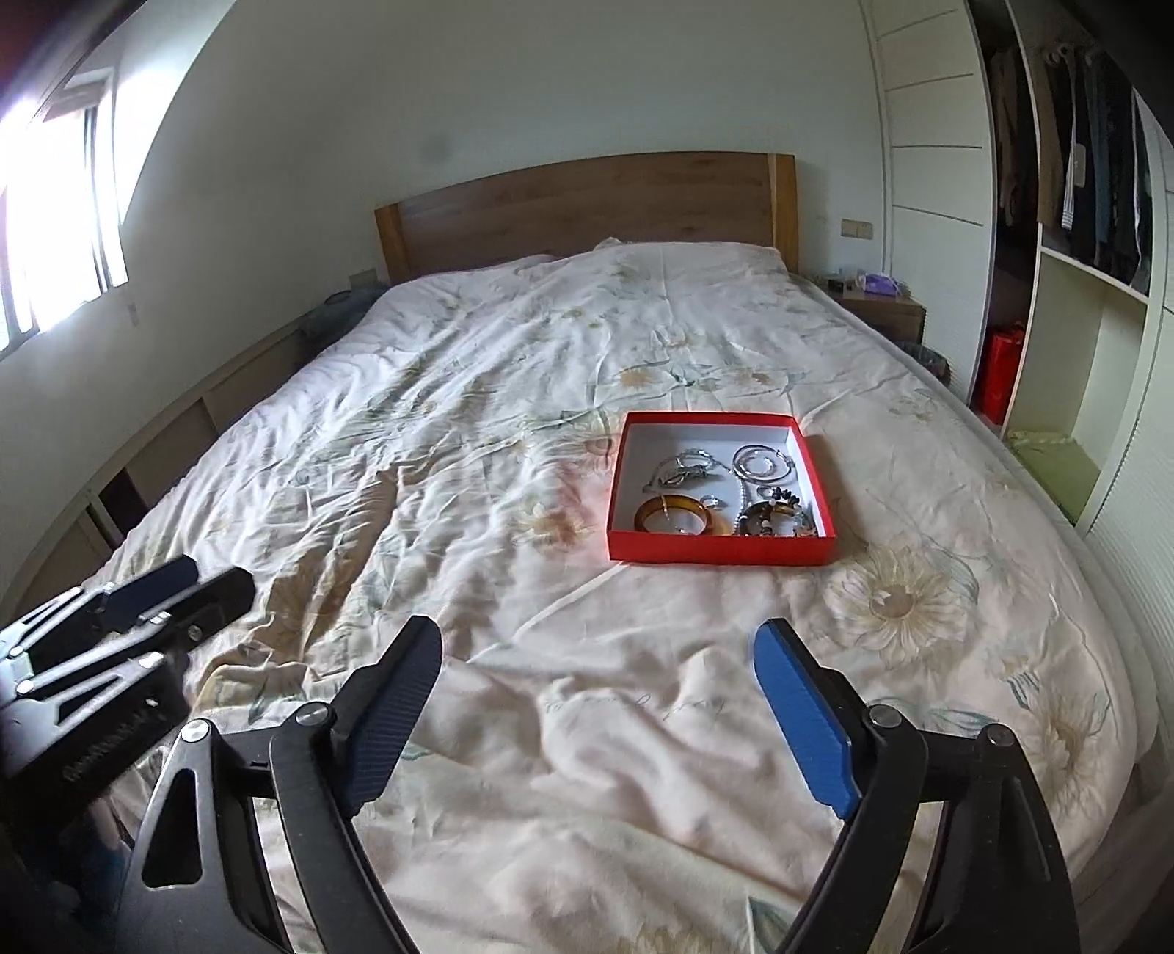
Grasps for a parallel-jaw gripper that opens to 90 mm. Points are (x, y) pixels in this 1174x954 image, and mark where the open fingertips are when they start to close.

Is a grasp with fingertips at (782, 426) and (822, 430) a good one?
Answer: No

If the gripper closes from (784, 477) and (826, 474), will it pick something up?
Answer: Yes

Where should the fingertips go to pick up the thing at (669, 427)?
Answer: [[783, 474], [829, 479]]

